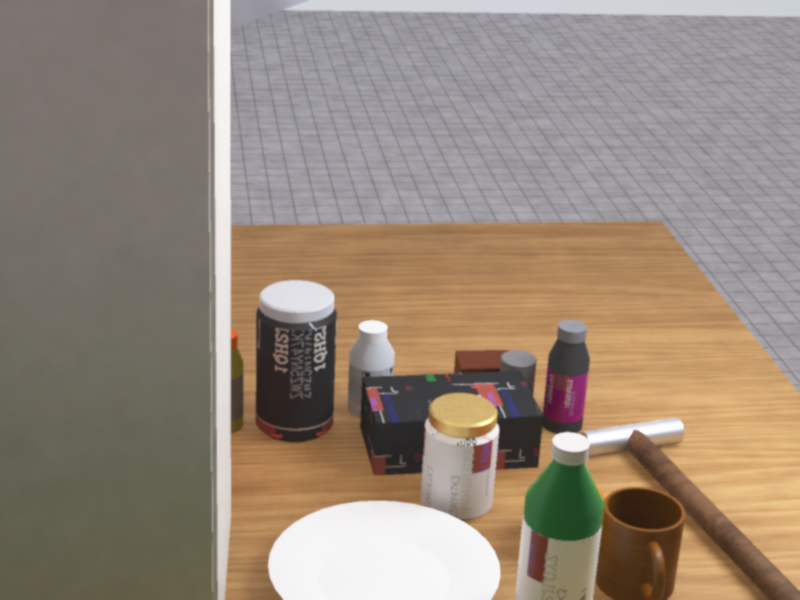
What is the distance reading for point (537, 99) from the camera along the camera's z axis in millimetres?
4815

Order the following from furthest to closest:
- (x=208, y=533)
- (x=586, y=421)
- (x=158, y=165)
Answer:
(x=586, y=421)
(x=208, y=533)
(x=158, y=165)

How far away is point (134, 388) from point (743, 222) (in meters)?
3.062

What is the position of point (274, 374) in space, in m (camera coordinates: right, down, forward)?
(-0.127, 0.075, 1.477)

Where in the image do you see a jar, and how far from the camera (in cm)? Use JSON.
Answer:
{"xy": [295, 361], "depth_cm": 146.5}

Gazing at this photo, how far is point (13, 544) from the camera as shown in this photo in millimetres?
1091

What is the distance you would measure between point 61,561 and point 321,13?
15.794 ft

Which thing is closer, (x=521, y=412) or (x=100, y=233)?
(x=100, y=233)

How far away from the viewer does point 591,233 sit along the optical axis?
2078mm

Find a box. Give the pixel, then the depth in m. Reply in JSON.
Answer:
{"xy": [407, 416], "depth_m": 1.447}

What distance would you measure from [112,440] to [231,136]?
10.935 ft

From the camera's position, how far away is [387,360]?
154.1cm

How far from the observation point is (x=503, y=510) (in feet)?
4.639

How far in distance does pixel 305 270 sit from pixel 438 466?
0.598 metres

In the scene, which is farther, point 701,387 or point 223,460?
point 701,387

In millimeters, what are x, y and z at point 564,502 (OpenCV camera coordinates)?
(132, 163, 1173)

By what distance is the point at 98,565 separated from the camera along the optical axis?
43.46 inches

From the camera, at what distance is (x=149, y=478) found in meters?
1.075

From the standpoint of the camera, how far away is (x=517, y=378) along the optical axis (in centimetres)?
153.2
